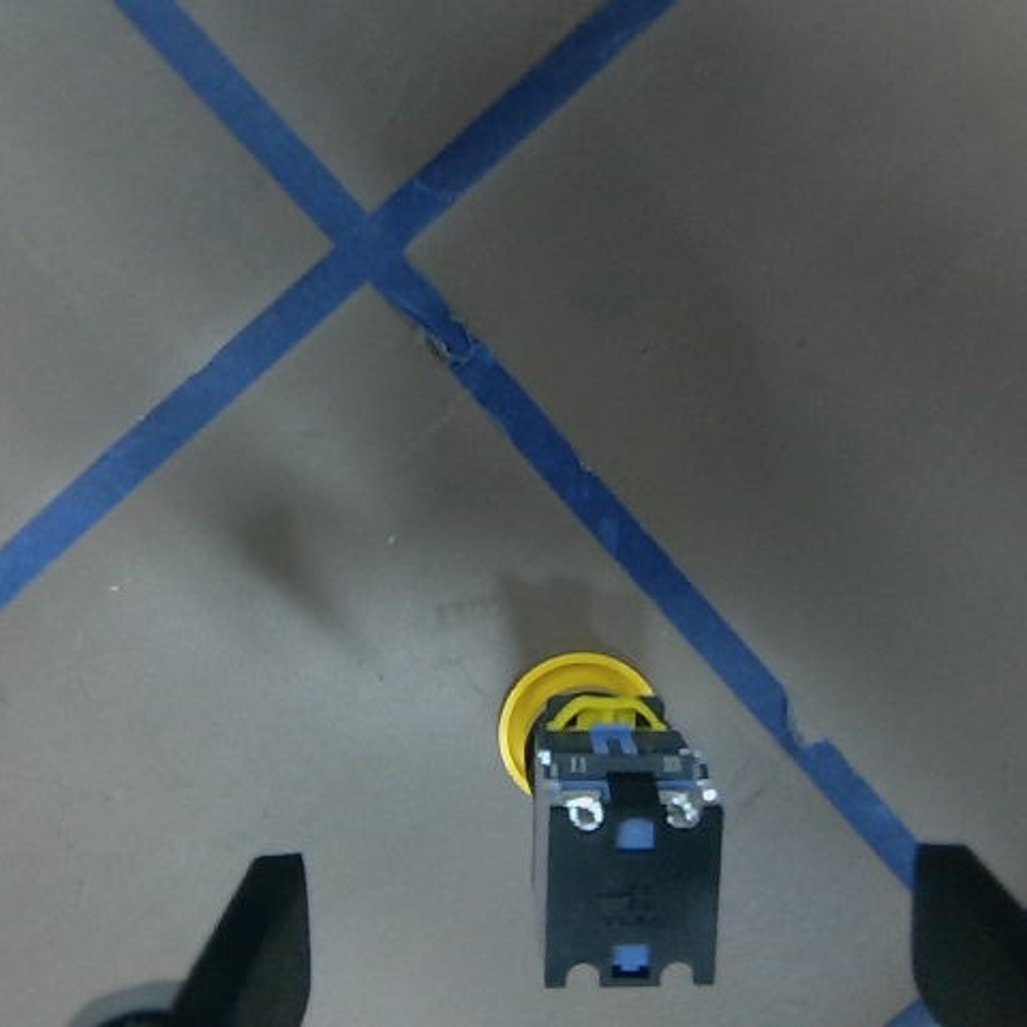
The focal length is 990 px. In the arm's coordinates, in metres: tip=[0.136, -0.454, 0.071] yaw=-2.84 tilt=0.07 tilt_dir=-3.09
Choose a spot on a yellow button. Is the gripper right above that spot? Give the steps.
Yellow button: at (621, 854)
Spot straight below the gripper: (599, 862)
Error right in the image ≈ 0.004 m
Error up in the image ≈ 0.002 m
Image right, in the arm's axes = (cos(yaw), sin(yaw)) = (cos(-2.84), sin(-2.84)) = (-0.955, -0.297)
Image up, in the arm's axes = (-sin(yaw), cos(yaw)) = (0.297, -0.955)
Move = error right · image right + error up · image up = 0.004 · (-0.955, -0.297) + 0.002 · (0.297, -0.955) = (-0.003, -0.003) m
Goal = tip + move = (0.136, -0.454) + (-0.003, -0.003) = (0.133, -0.457) m
Distance to move = √((-0.003)² + (-0.003)²) = 0.004 m
Lined up (within 0.02 m)? 0.004 < 0.02, so yes
